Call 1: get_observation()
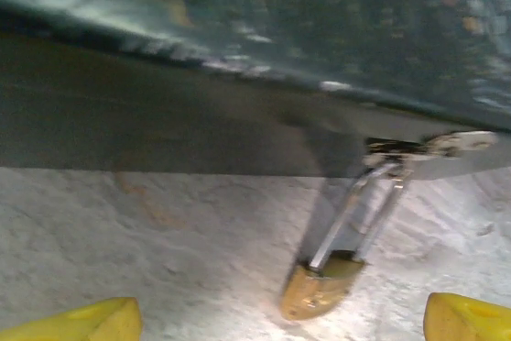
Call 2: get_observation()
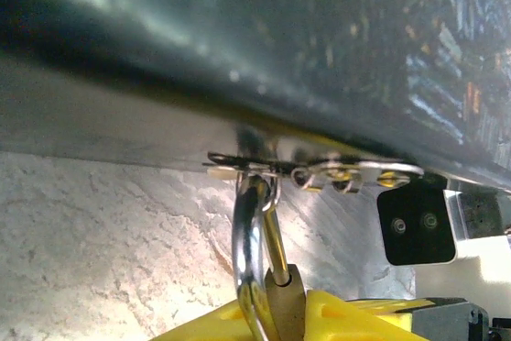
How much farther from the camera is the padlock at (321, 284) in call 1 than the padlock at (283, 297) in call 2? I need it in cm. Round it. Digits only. 4
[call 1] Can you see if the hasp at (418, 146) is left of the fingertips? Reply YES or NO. NO
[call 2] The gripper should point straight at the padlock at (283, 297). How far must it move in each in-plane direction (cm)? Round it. 0 to the right, 1 up
